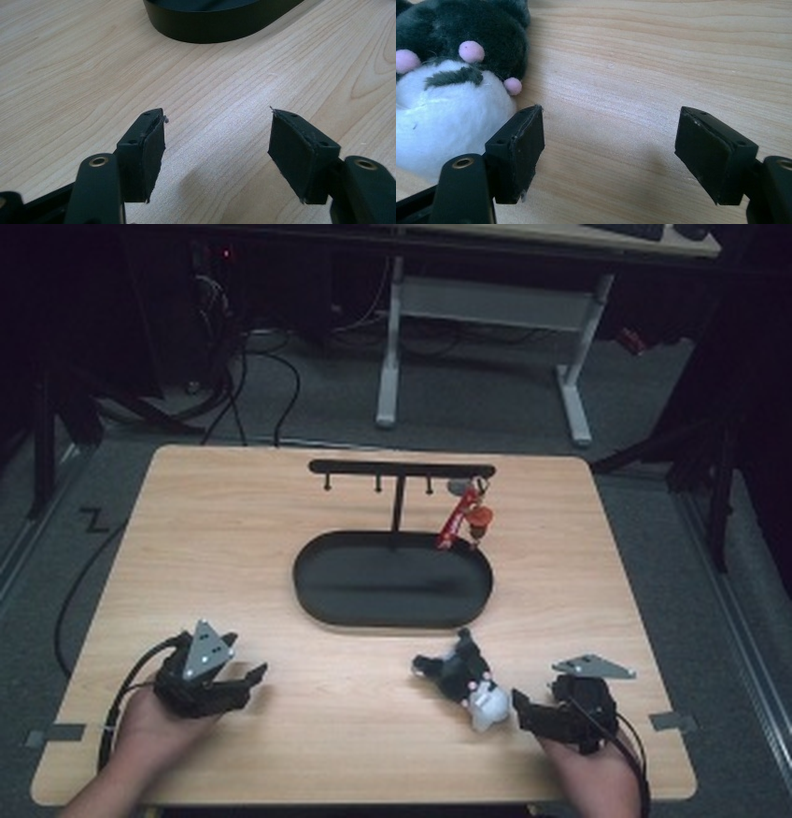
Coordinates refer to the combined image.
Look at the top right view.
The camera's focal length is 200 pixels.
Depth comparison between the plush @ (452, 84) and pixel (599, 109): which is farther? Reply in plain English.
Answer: Between the plush @ (452, 84) and pixel (599, 109), the greater distance from the camera belongs to pixel (599, 109).
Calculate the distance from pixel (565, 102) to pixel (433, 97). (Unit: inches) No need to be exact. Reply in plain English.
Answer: The real-world distance between pixel (565, 102) and pixel (433, 97) is approximately 3 in.
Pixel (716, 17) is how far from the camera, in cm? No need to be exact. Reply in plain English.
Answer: Looking through the camera, pixel (716, 17) is about 15 cm away.
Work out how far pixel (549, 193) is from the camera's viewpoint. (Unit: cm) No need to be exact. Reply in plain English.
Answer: Pixel (549, 193) sits 11 cm from the camera.
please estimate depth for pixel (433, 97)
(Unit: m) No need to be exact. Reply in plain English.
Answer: In camera coordinates, pixel (433, 97) has a depth of 0.08 m.
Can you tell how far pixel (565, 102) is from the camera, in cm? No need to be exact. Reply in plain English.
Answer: Relative to the camera, pixel (565, 102) sits at a depth of 13 cm.
